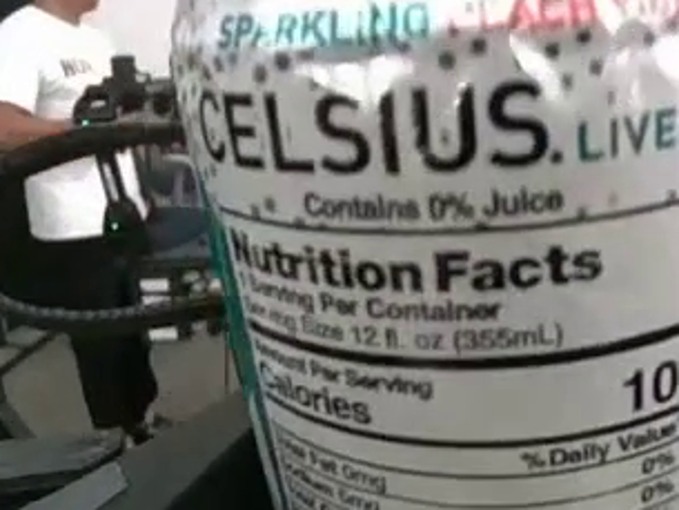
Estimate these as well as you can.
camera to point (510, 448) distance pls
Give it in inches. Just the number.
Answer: 2.3
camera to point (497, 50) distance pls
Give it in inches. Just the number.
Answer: 1.9
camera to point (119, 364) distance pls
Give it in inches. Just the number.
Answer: 96.5
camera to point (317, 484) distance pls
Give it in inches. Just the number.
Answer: 2.7
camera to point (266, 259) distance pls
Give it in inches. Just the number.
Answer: 2.5
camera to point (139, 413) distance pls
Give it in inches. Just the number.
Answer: 100.0
